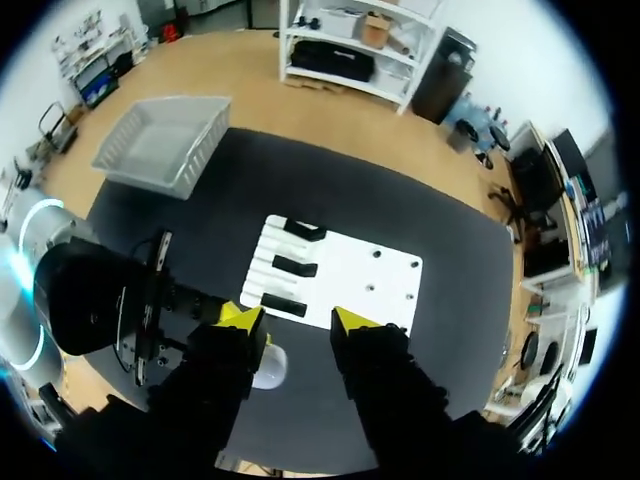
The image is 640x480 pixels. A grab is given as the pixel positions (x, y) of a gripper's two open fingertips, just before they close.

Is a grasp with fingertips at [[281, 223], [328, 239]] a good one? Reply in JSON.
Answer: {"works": true}

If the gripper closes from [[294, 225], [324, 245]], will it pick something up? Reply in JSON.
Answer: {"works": false, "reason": "finger_hits_object"}

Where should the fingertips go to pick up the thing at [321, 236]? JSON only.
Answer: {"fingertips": [[300, 245], [307, 223]]}

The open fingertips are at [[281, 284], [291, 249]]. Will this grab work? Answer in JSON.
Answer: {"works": true}

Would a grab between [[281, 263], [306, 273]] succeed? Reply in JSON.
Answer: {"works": false, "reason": "too_narrow"}

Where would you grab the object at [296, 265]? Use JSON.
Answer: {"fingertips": [[290, 281], [297, 256]]}

